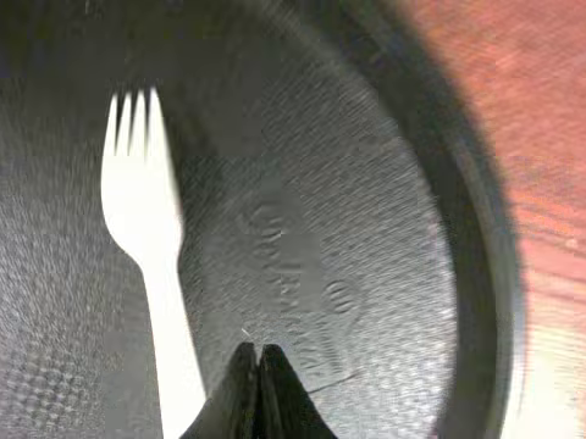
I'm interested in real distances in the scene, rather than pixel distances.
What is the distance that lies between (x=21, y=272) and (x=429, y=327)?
0.510 feet

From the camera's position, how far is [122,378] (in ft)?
0.481

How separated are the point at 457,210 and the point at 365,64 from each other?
6.3 centimetres

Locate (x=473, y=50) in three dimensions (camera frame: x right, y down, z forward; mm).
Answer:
(65, -61, 148)

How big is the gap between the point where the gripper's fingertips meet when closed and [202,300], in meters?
0.054

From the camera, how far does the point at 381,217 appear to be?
0.150 metres

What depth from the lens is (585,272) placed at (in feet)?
0.562

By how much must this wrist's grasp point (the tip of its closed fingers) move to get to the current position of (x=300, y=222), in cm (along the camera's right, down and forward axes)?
(1.1, -3.3, 5.1)

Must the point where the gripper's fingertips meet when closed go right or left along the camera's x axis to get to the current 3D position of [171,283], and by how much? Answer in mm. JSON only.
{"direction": "left", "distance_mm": 35}

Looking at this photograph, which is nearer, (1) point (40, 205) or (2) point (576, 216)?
(1) point (40, 205)

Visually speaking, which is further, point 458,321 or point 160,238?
point 458,321

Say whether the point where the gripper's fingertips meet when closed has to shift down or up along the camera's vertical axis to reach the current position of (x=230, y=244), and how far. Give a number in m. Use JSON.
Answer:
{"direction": "up", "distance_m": 0.026}

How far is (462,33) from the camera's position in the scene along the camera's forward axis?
0.480 feet

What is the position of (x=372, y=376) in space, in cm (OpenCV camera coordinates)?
(3.2, 6.3, 16.3)

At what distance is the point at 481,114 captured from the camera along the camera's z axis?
0.153 m

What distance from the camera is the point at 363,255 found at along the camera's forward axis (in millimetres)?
152

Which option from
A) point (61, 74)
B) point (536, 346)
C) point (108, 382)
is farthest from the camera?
point (536, 346)

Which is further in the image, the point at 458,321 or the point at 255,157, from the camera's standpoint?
the point at 458,321

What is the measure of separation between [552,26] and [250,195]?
126 millimetres

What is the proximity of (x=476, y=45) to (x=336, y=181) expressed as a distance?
0.071 meters

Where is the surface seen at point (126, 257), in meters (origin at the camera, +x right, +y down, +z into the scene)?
(-0.060, 0.014, 0.138)

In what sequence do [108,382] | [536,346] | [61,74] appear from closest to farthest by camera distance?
[61,74] → [108,382] → [536,346]

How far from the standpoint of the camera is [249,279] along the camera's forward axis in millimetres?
145

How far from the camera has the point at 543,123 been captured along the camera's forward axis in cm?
15.7

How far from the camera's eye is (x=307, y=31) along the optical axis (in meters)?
0.134

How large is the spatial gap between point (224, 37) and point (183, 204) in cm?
5.8

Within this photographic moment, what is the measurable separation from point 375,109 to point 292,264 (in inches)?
2.47
